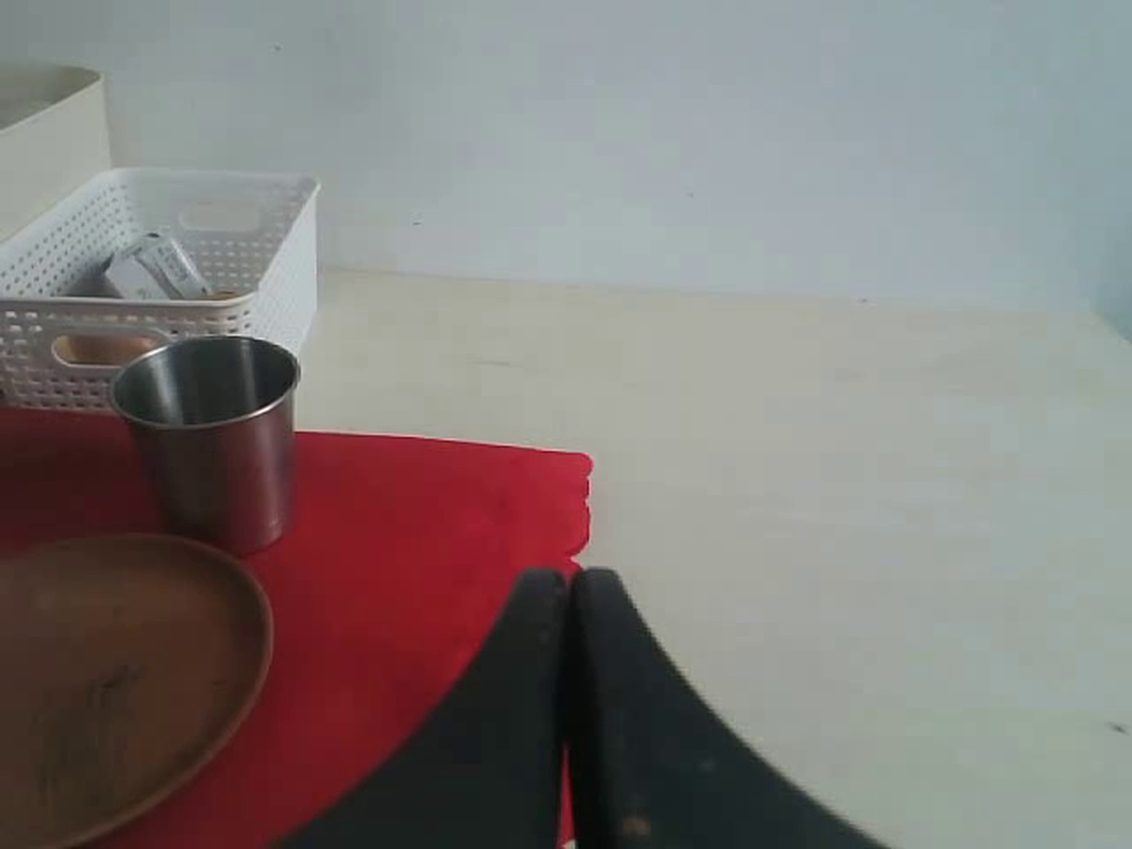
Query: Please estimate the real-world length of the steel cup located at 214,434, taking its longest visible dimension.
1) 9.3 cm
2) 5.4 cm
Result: 1
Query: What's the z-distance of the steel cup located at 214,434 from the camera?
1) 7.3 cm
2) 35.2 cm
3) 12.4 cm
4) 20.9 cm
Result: 2
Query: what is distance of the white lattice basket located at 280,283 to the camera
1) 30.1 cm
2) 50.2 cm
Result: 2
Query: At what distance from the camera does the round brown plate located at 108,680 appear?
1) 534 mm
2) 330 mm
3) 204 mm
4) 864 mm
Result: 2
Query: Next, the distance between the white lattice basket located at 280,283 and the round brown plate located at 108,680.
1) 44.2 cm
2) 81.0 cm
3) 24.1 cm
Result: 3
